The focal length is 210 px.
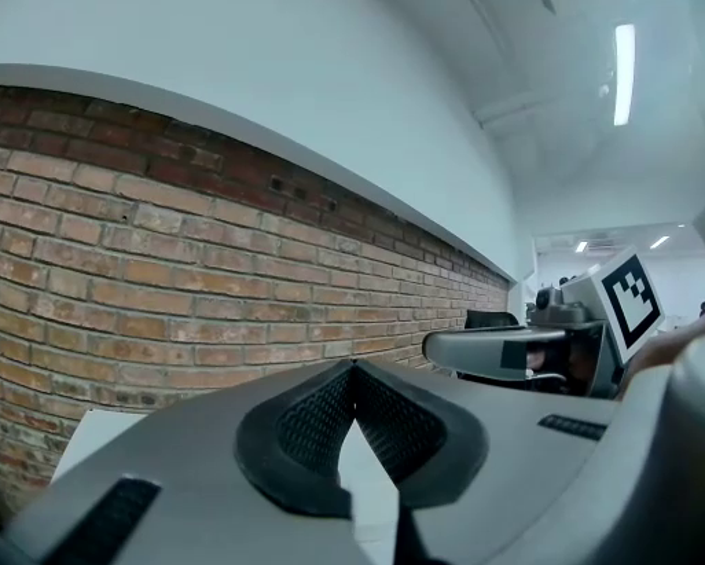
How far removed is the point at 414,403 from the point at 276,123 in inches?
20.67

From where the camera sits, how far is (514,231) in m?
2.291

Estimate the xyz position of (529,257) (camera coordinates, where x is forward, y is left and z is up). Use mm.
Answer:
(2324, -2455, 285)

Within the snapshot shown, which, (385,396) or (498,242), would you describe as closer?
(385,396)

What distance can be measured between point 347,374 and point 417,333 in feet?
3.115

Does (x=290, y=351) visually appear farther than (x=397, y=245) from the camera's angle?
No

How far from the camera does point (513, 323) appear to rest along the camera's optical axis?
1059mm

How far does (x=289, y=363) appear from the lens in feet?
1.857

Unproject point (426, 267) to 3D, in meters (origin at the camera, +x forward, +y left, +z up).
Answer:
(1.016, -0.378, 0.073)

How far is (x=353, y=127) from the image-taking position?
501 millimetres

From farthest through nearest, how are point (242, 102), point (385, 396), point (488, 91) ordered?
point (488, 91) > point (242, 102) > point (385, 396)

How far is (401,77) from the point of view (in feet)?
2.159

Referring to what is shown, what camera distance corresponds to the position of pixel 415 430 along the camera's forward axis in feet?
0.214

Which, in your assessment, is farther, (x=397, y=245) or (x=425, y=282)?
(x=425, y=282)

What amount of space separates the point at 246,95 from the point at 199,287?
0.440 meters

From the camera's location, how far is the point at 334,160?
468 millimetres

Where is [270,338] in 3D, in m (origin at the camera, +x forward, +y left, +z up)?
(0.530, 0.219, -0.153)

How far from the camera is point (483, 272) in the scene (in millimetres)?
1684

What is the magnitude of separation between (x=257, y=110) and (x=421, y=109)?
2.661 ft

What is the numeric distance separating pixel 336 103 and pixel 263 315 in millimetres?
616

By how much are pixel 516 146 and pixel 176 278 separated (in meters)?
3.394

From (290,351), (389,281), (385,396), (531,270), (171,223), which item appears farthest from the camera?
(531,270)

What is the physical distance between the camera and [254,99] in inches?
12.67
